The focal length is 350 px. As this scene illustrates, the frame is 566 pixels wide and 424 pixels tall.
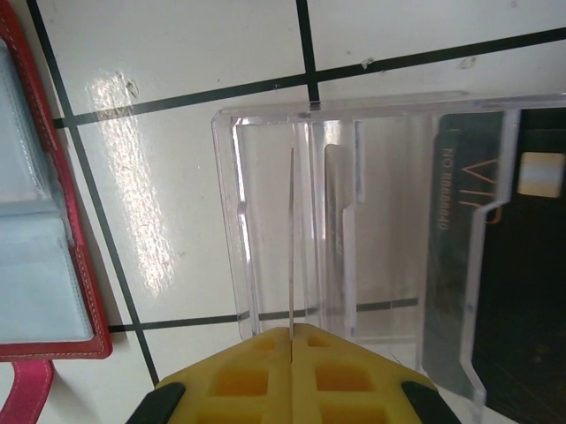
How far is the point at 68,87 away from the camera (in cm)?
13.9

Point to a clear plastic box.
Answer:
[354, 222]

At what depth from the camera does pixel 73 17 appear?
0.131 meters

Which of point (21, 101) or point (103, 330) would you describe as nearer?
point (21, 101)

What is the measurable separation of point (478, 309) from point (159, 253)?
0.127 m

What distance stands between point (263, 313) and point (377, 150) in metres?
0.088

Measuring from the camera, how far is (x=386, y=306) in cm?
15.6

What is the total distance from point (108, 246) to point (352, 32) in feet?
0.449

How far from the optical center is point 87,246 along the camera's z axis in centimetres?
16.0

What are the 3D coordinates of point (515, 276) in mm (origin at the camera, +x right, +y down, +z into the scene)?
(62, 16, 93)

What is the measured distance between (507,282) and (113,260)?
155 millimetres

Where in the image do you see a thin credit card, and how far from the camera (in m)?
(291,239), 0.150 m

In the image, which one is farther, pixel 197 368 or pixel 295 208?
pixel 295 208

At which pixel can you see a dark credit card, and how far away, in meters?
(517, 292), 0.093 meters

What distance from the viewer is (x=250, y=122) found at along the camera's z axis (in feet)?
0.450

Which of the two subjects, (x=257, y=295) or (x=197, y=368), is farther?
(x=257, y=295)

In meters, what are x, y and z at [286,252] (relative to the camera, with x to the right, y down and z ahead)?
(0.001, 0.016, 0.152)

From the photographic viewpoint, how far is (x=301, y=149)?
138 mm

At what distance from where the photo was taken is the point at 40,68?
0.452 feet

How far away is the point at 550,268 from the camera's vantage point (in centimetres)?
8.8
